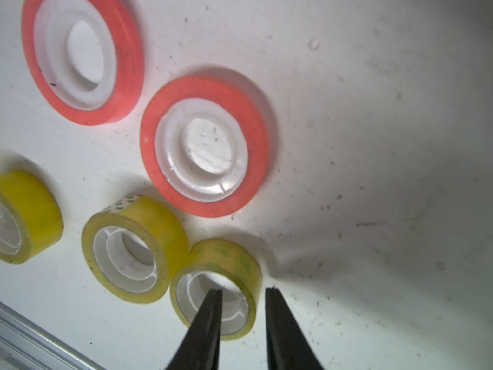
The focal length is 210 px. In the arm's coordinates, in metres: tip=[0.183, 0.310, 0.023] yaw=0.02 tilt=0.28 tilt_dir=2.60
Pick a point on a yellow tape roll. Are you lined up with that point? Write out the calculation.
Yellow tape roll: pixel (223, 255)
Where the gripper would land: (241, 299)
Offset right in the image ≈ -0.009 m
Offset up in the image ≈ 0.016 m
Image right, in the arm's axes = (cos(yaw), sin(yaw)) = (cos(0.02), sin(0.02)) = (1.000, 0.020)
Image up, in the arm's axes = (-sin(yaw), cos(yaw)) = (-0.020, 1.000)
Move = offset right × image right + offset up × image up = -0.009 × (1.000, 0.020) + 0.016 × (-0.020, 1.000) = (-0.009, 0.016) m
Target = tip + move = (0.183, 0.310) + (-0.009, 0.016) = (0.174, 0.326) m
Distance to move = √((-0.009)² + 0.016²) = 0.018 m
Lined up (within 0.02 m)? 0.018 < 0.02, so yes
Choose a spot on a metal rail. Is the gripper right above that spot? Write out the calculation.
Metal rail: pixel (1, 322)
Where the gripper would land: (241, 299)
Offset right in the image ≈ -0.220 m
Offset up in the image ≈ -0.094 m
Image right, in the arm's axes = (cos(yaw), sin(yaw)) = (cos(0.02), sin(0.02)) = (1.000, 0.020)
Image up, in the arm's axes = (-sin(yaw), cos(yaw)) = (-0.020, 1.000)
Move = offset right × image right + offset up × image up = -0.220 × (1.000, 0.020) + (-0.094) × (-0.020, 1.000) = (-0.218, -0.098) m
Target = tip + move = (0.183, 0.310) + (-0.218, -0.098) = (-0.035, 0.212) m
Distance to move = √((-0.218)² + (-0.098)²) = 0.239 m
Lined up (within 0.02 m)? 0.239 ≥ 0.02, so no
